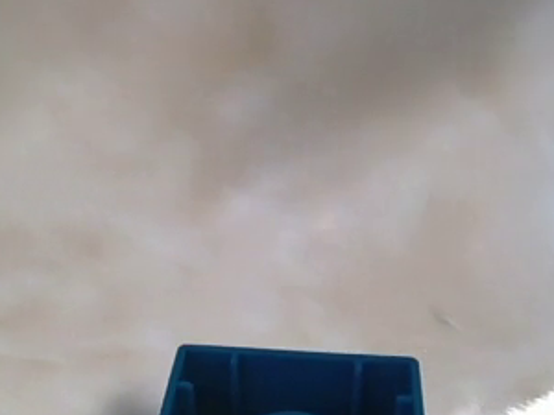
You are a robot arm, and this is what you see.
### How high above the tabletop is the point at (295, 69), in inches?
0in

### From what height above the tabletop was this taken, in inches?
7in

